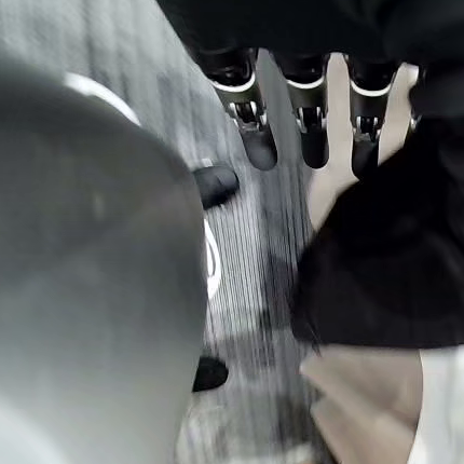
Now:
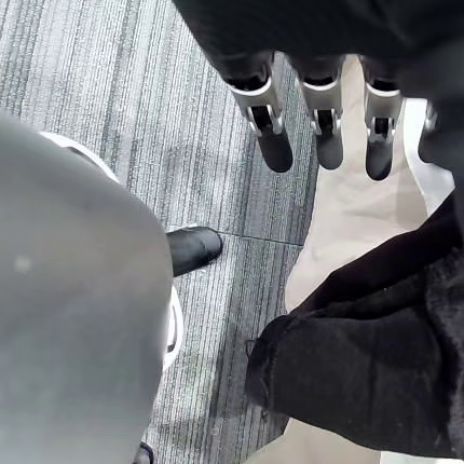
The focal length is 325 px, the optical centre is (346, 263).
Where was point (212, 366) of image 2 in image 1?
[256, 287]
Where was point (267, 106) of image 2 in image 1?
on the gripper
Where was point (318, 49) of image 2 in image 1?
on the gripper
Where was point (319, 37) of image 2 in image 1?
on the gripper
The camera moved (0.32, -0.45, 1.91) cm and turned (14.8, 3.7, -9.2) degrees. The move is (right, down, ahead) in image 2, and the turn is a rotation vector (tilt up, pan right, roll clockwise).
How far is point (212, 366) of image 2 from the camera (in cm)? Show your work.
Match in image 1: (256, 287)
Lens distortion: small
Corrected for the turn = (256, 287) rotated by (-14.8, -3.7, 9.2) degrees = (218, 358)
Disparity in y = 358 - 366 = -8 px, too small to triangulate
Estimated depth ~ 62.2 cm
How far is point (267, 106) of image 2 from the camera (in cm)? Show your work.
Match in image 1: it moves with the camera, so can't triangulate
Estimated depth ~ 13.6 cm
